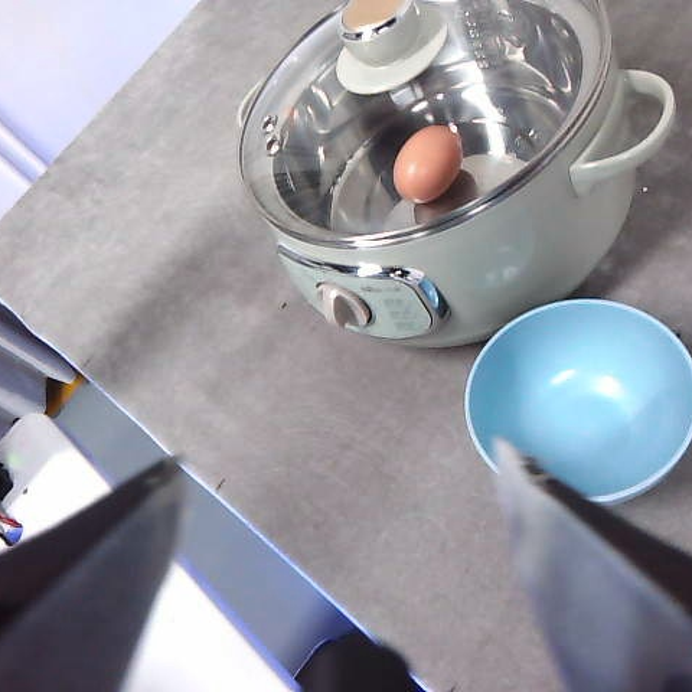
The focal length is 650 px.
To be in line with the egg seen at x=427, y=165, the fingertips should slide 55 millimetres to the right.
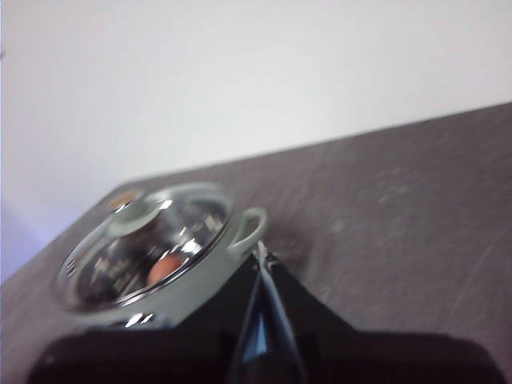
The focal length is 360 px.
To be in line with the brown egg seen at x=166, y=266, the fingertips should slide 125 millimetres to the left.
